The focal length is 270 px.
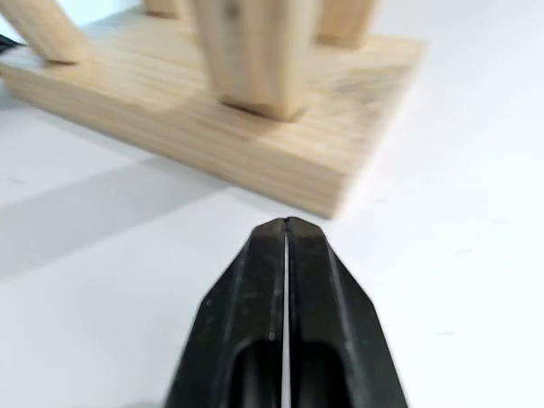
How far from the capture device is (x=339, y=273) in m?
0.065

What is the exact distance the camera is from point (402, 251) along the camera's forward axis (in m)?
0.114

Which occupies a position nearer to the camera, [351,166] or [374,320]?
[374,320]

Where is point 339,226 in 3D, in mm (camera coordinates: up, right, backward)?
(-10, 31, -121)

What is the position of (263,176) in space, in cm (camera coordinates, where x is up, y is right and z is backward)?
(1.4, -0.4, -13.4)

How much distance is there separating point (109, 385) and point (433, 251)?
131 millimetres

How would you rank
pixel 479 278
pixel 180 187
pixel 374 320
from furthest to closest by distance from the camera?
pixel 180 187 > pixel 479 278 > pixel 374 320

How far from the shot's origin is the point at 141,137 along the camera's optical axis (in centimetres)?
16.5

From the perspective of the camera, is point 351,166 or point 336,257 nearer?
point 336,257

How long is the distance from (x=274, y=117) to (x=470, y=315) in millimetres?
118

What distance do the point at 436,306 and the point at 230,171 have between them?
0.110m

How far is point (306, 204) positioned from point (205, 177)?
5.6 centimetres

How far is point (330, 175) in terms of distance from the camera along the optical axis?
4.64 inches

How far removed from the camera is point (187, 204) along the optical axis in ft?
0.442

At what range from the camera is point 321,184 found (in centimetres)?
12.2

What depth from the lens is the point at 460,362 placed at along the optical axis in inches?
3.47

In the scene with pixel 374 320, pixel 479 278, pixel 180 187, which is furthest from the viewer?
pixel 180 187

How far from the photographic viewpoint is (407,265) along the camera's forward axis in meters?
0.111

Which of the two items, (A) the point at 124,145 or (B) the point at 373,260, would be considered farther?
(A) the point at 124,145

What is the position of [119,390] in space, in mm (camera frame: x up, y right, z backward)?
(-60, -49, -86)

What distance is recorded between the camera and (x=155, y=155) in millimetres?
161
